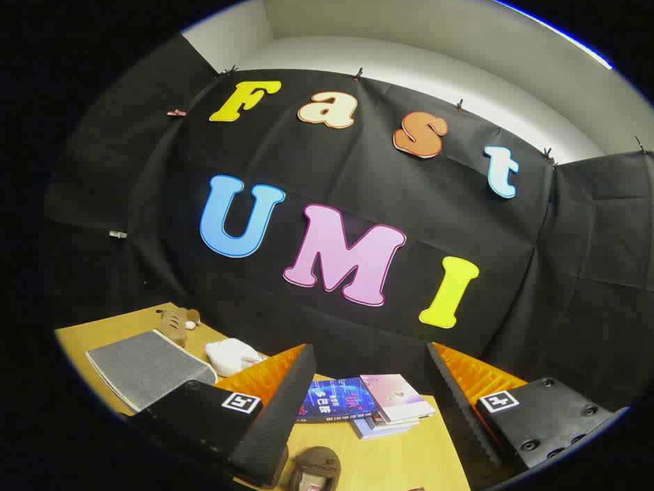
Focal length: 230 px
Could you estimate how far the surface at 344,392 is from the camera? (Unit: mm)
500 millimeters

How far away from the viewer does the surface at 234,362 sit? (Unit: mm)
516 millimeters

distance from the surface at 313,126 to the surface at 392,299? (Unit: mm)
819 millimeters

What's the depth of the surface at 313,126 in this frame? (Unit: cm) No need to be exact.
81 centimeters

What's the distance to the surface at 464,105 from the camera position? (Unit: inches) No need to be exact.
30 inches

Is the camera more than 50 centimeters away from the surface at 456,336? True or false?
true

